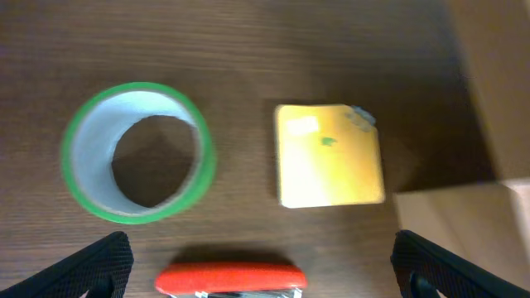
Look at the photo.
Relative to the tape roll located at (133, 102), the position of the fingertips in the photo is lower.
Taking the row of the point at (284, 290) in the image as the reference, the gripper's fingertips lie above it.
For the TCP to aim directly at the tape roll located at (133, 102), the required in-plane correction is 9.2 centimetres to the left and 2.0 centimetres up.
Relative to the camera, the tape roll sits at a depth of 18.7 centimetres.
